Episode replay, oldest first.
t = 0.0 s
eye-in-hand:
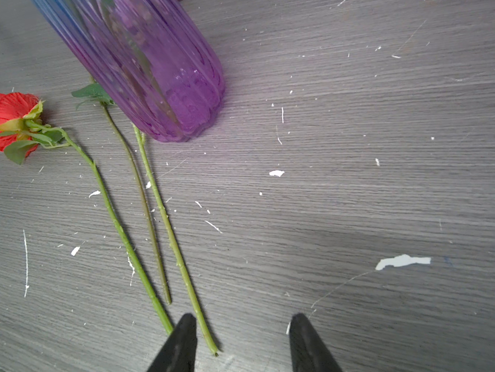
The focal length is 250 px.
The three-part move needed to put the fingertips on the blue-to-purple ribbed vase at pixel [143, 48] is 0.073 metres to the left, 0.089 metres up and 0.149 metres forward.
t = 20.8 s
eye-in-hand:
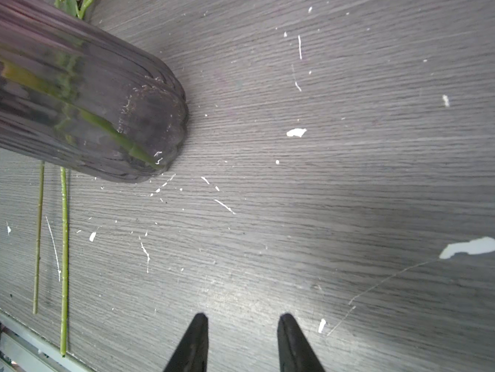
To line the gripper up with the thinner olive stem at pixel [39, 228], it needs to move 0.253 metres to the left.
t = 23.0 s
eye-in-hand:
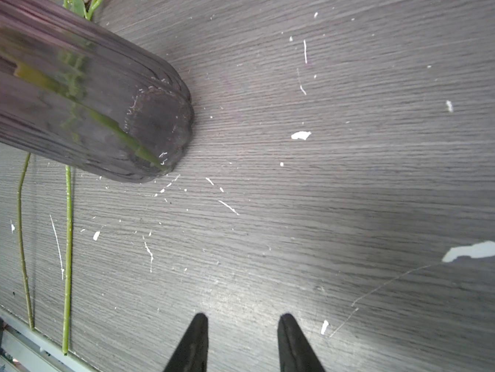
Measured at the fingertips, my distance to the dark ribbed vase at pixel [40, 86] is 0.162 metres.
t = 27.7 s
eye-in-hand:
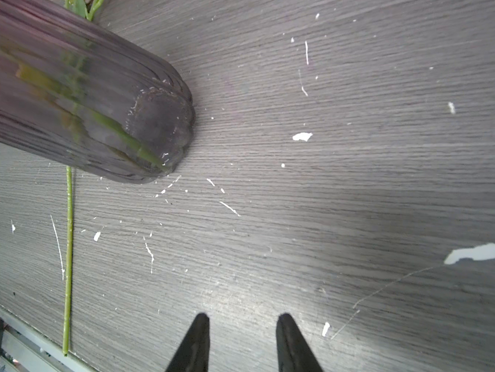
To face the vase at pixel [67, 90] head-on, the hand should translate 0.105 metres to the left and 0.067 metres up.
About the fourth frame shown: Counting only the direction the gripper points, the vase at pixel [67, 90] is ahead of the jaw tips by 0.097 metres.
